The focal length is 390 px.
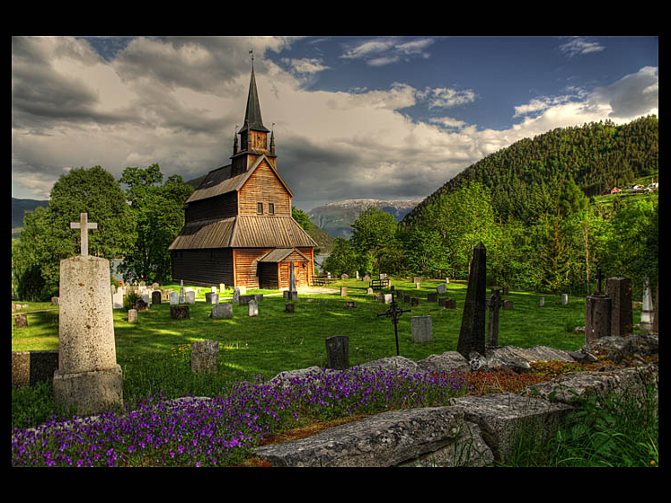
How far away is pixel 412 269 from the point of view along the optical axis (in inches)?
1494

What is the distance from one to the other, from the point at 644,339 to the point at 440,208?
3061 cm

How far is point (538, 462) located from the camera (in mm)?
3680

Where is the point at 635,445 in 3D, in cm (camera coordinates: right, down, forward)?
(267, 173, 351)

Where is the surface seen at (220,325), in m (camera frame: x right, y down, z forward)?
(-4.72, 3.04, 16.15)

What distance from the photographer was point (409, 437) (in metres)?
3.54

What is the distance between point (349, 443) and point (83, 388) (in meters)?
4.25

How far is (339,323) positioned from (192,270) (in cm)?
2446

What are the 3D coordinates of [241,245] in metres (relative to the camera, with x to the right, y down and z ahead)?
(-7.57, -0.47, 31.57)

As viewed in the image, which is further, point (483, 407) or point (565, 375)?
point (565, 375)

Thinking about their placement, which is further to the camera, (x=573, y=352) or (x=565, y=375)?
(x=573, y=352)

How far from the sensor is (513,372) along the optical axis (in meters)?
7.28

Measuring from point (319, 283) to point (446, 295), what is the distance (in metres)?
13.0

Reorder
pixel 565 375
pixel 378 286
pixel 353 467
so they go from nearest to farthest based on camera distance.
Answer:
pixel 353 467
pixel 565 375
pixel 378 286

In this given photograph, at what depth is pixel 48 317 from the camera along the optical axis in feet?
58.0

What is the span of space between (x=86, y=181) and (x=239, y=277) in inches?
524

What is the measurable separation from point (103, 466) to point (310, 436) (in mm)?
1931

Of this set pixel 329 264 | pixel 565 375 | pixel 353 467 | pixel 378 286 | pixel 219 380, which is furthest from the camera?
pixel 329 264

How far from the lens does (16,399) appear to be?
5.50 m

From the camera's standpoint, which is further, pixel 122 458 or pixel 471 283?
pixel 471 283

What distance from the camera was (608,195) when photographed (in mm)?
75816

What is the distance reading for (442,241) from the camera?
3736cm

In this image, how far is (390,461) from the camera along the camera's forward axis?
11.3ft
